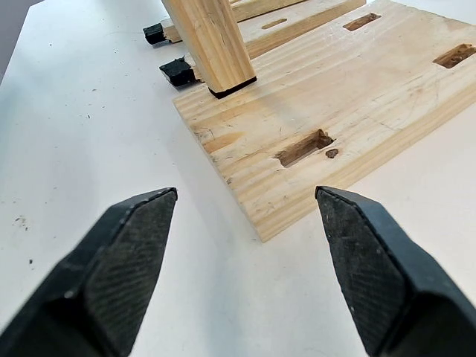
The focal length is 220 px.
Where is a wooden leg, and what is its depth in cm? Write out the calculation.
Location: (205, 24)
Endpoints: (189, 50), (236, 26)
Apparent size = √((236 − 189)² + (50 − 26)²) = 53 px
Real size ≈ 3.8 cm
Depth = focal length × real size / apparent size = 220 × 3.8 / 53 = 15.8 cm
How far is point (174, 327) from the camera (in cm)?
12.0
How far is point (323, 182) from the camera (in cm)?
12.8
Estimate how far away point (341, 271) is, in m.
0.081
